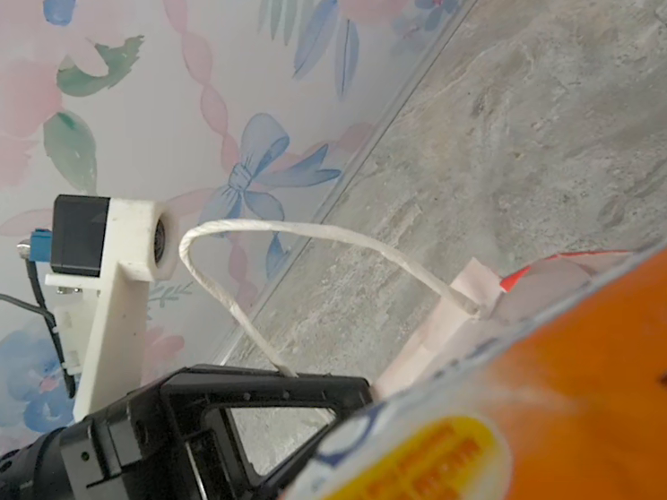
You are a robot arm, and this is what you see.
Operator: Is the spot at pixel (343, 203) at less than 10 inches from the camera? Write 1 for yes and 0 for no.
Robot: 0
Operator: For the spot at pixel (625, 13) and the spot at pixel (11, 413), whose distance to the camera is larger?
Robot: The spot at pixel (11, 413)
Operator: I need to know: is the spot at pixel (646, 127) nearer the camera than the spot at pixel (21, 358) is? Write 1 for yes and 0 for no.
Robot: 1
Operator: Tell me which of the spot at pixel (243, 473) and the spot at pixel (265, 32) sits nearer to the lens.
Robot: The spot at pixel (243, 473)
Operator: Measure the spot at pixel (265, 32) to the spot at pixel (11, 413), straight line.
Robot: 18.8 inches
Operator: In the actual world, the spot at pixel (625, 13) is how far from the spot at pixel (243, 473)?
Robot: 19.3 inches
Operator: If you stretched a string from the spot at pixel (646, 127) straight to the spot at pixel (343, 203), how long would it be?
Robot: 11.1 inches
